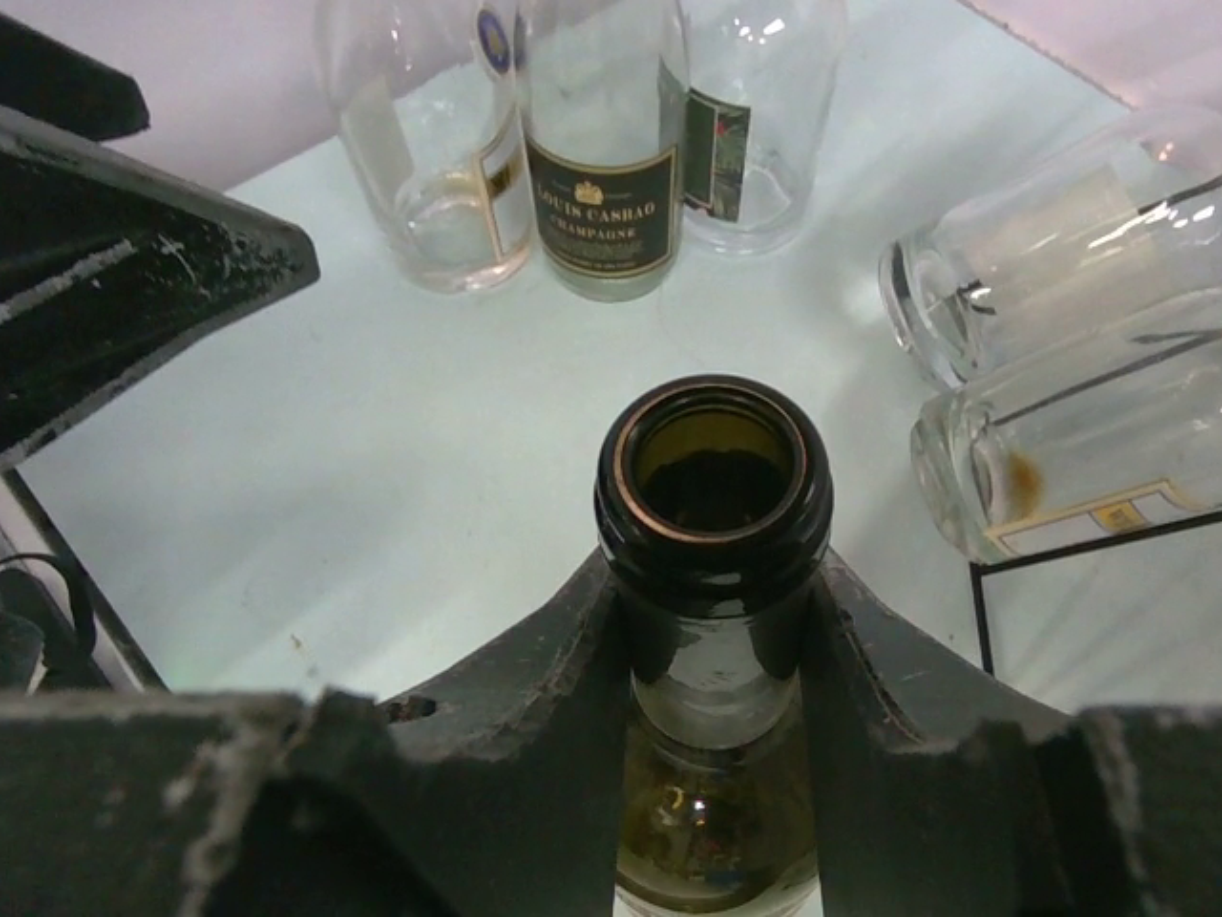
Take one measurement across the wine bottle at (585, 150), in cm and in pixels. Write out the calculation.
True size ≈ 7.3 cm
Endpoints: (527, 150), (678, 150)
Size in pixels = 678 - 527 = 151 px
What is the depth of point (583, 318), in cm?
47.9
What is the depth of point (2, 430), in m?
0.138
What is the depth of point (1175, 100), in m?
0.609
